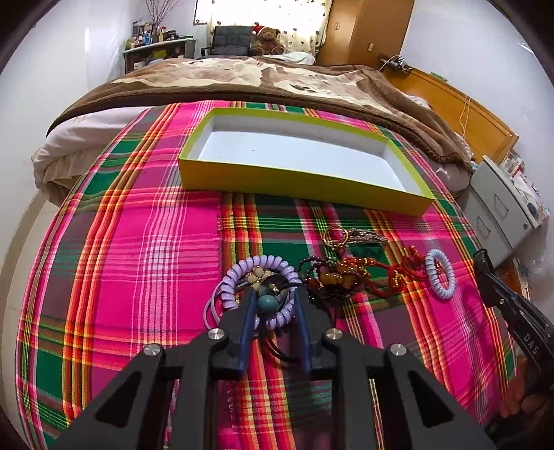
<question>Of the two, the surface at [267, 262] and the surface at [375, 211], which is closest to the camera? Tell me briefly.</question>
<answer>The closer one is the surface at [267, 262].</answer>
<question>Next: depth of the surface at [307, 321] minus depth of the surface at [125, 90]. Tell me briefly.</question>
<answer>Looks like -34.4 centimetres.</answer>
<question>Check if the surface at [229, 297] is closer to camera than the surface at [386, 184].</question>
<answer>Yes</answer>
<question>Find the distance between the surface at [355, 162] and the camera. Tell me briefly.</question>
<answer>Its depth is about 26.5 centimetres.</answer>
